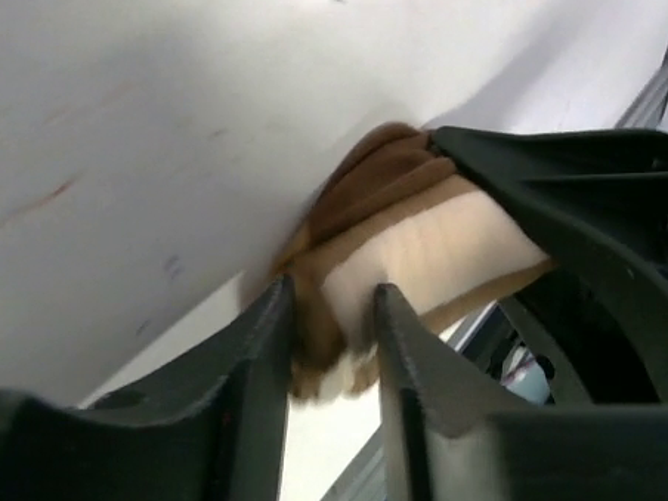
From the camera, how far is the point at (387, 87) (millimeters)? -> 175mm
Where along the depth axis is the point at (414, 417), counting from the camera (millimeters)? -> 67mm
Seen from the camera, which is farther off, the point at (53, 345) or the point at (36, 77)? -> the point at (53, 345)
